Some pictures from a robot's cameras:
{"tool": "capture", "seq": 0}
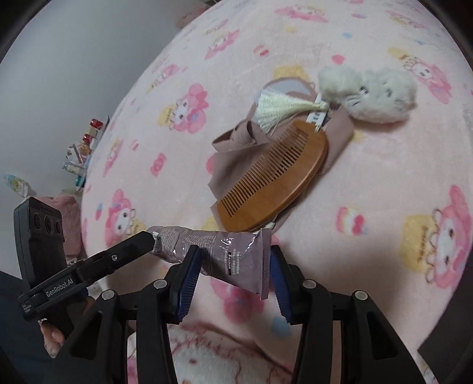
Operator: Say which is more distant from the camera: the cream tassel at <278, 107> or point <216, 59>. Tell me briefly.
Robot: Probably point <216, 59>.
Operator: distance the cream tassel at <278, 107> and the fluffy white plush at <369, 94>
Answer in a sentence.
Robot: They're about 90 mm apart.
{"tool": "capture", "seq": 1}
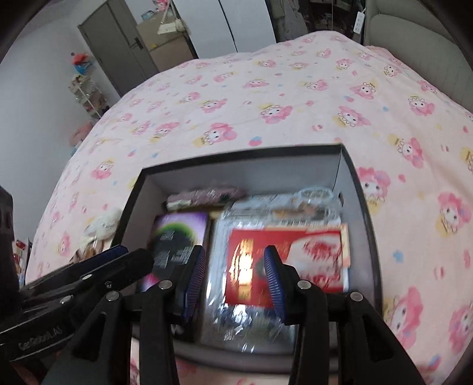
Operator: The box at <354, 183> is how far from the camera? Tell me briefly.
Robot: Roughly 166 mm.
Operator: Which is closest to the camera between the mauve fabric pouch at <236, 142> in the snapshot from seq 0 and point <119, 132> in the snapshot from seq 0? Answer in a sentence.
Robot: That's the mauve fabric pouch at <236, 142> in the snapshot from seq 0.
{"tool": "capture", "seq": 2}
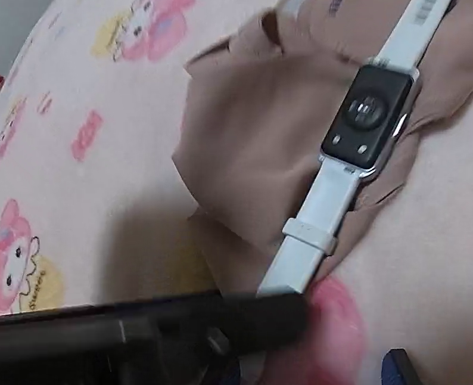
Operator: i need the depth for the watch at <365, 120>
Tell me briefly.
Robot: 107 mm, roughly.
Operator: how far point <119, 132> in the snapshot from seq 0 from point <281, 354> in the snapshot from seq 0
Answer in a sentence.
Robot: That's roughly 501 mm.
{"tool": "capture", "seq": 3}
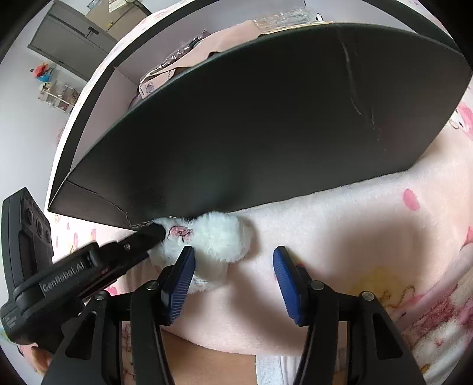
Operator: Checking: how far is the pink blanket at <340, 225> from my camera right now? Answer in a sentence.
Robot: It's 93 mm away.
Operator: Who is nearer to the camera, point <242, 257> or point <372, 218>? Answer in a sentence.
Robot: Point <372, 218> is in front.
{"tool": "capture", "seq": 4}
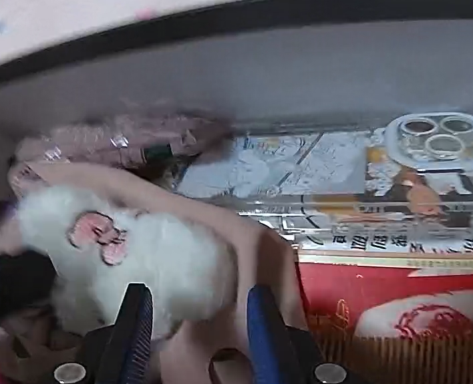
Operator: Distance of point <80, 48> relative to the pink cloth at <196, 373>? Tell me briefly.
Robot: Close to 148 mm.
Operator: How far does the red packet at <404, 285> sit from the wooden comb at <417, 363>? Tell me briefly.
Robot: About 30 mm, straight-line.
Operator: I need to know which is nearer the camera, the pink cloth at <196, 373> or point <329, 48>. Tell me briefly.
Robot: Looks like the pink cloth at <196, 373>.
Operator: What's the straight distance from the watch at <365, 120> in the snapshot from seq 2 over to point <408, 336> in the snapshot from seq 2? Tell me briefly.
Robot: 66 mm
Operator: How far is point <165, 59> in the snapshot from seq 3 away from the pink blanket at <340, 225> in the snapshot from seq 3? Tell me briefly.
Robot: Just about 277 mm.
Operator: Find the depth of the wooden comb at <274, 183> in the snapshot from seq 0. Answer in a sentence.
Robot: It's about 145 mm away.
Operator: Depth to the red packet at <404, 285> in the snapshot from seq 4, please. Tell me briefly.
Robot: 144 mm, roughly.
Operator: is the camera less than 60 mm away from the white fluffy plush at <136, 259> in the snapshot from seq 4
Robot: No.
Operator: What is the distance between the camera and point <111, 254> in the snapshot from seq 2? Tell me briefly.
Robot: 175 mm.
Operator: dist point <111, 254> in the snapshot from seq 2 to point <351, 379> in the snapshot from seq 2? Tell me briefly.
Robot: Estimated: 129 mm.
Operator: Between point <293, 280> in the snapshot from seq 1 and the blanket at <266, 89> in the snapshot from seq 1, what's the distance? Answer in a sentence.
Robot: I'd say 561 mm.
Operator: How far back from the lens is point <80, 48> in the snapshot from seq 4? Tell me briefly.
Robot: Around 173 mm.
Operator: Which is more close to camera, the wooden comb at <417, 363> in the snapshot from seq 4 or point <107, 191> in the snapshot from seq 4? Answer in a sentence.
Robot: The wooden comb at <417, 363> in the snapshot from seq 4 is nearer the lens.
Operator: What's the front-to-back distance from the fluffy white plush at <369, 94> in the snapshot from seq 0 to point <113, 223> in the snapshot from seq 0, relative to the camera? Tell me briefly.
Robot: Around 146 mm deeper.
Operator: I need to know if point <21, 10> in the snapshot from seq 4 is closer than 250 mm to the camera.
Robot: No.
